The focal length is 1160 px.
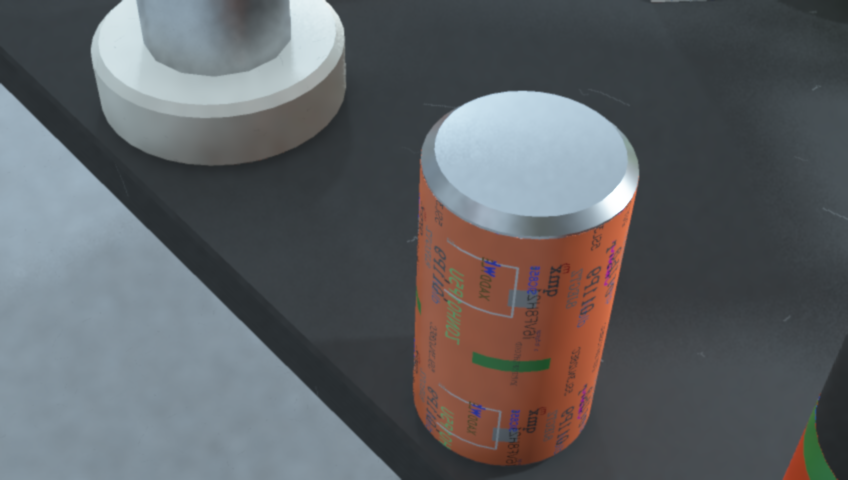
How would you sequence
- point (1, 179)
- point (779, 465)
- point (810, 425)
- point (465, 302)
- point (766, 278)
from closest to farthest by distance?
point (810, 425) < point (465, 302) < point (779, 465) < point (766, 278) < point (1, 179)

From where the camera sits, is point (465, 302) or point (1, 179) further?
point (1, 179)

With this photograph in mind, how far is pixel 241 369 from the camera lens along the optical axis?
1.291 m

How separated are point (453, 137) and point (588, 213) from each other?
0.049m

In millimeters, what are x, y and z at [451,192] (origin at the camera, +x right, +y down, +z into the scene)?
(8, -14, 335)

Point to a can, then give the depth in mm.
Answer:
(517,272), 337 mm

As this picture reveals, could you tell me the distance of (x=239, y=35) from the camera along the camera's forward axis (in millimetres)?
501

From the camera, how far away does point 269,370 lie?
1.291 m

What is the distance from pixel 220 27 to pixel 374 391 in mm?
174

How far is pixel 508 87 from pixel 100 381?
0.841 m

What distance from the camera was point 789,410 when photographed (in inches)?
17.05

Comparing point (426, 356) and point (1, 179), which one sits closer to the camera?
point (426, 356)

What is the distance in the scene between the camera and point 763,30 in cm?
61.1

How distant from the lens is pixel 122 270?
1.393 metres

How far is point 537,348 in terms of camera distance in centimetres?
36.2

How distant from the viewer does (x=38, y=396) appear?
49.47 inches

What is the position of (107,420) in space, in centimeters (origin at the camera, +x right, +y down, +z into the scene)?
(-33.9, 19.3, 123.7)

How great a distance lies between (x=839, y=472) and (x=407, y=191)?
0.897 ft
